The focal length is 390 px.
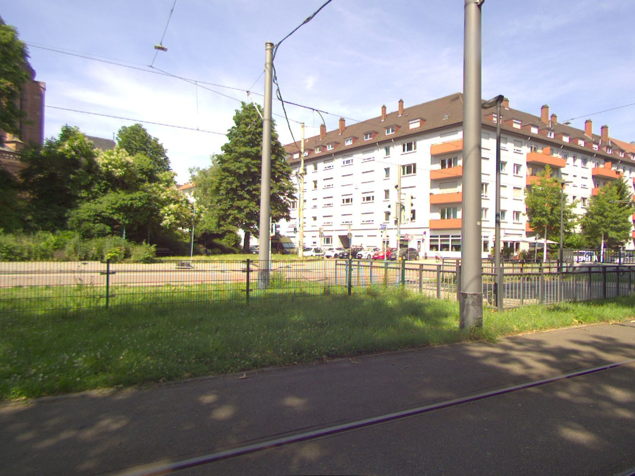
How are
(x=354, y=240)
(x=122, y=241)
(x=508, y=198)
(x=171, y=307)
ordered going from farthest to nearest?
(x=354, y=240) > (x=508, y=198) > (x=122, y=241) > (x=171, y=307)

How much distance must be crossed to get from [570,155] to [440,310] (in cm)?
6021

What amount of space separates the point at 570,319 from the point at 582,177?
201 feet

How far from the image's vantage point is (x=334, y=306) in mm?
8118

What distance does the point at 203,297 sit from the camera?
9.05m

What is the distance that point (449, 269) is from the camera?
926cm

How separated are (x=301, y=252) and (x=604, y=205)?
32288 mm

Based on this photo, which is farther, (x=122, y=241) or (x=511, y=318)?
(x=122, y=241)

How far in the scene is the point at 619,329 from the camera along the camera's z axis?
22.4ft

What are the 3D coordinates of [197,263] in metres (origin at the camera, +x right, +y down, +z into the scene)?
(-7.87, 1.65, 25.87)

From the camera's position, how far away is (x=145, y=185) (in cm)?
3065

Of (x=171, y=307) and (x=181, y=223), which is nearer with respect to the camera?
(x=171, y=307)

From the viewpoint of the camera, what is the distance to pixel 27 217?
30.9m

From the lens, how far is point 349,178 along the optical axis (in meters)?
58.5

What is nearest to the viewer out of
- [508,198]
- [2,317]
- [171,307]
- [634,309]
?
[2,317]

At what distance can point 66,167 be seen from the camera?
31.0 metres

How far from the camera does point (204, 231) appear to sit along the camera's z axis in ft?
139

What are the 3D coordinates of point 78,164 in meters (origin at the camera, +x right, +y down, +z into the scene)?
(-19.90, -5.91, 33.25)

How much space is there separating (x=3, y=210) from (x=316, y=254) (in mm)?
24744

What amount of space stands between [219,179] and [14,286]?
33.3 metres

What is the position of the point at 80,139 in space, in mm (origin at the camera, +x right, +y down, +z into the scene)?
(-17523, -7045, 29511)

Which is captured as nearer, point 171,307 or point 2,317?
point 2,317

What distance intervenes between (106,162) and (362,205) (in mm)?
35183
